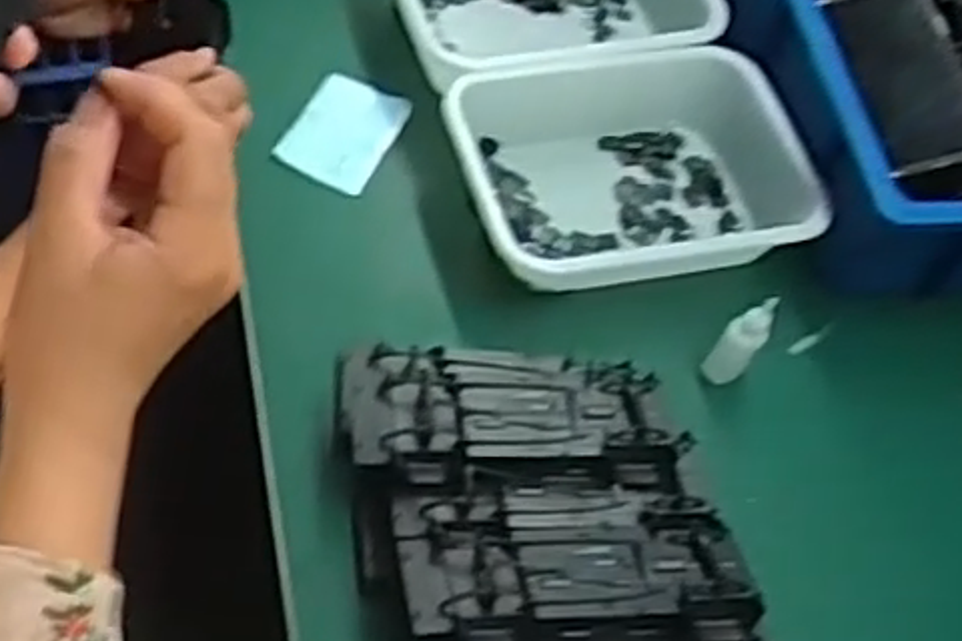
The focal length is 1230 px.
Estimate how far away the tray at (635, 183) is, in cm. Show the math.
Edges: (469, 194), (801, 141)
True size ≈ 24.8 cm
Size in the image = √((801 - 469)² + (194 - 141)²) = 336 px
Depth = focal length × true size / size in the image = 1230 × 24.8 / 336 = 90.8 cm
